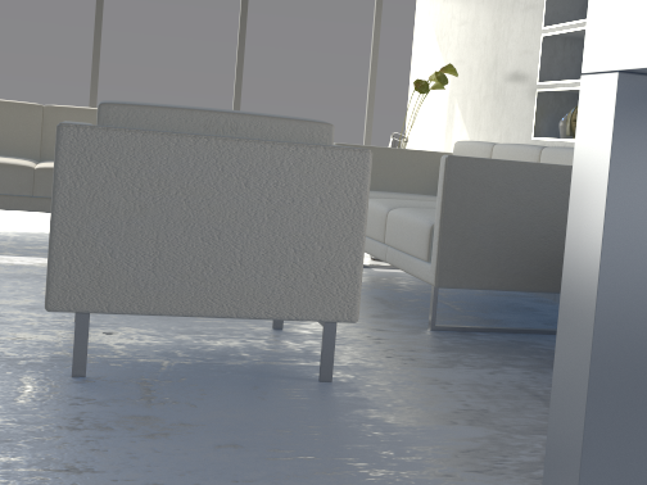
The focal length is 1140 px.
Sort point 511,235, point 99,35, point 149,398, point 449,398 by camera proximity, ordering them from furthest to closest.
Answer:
point 99,35 → point 511,235 → point 449,398 → point 149,398

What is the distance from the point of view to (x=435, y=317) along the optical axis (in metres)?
3.81

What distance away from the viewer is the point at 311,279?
2.84m

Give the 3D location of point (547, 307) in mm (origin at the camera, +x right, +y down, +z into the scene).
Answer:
(915, 266, 4597)

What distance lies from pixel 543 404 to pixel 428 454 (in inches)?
24.3

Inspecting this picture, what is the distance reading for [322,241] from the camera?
2834mm

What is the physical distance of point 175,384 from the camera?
9.07 ft

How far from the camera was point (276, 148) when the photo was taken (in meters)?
2.79

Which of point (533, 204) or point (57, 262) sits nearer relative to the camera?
point (57, 262)

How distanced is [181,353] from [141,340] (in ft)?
0.64

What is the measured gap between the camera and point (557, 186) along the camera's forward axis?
12.4ft

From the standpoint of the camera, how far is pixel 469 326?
12.6 ft

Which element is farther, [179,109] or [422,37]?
[422,37]

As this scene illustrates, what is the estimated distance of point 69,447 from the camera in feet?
7.18

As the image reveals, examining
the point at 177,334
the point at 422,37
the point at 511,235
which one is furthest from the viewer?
the point at 422,37

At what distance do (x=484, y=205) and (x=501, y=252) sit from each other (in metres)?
0.17

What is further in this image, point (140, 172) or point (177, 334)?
point (177, 334)

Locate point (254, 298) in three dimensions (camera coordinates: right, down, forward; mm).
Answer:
(-165, 136, 2816)

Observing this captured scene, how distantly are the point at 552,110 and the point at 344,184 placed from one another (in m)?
2.57

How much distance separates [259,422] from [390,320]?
1567 millimetres

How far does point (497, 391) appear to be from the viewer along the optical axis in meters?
2.91

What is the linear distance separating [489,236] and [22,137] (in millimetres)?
3059

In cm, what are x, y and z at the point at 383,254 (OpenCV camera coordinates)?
(23, 5, 442)
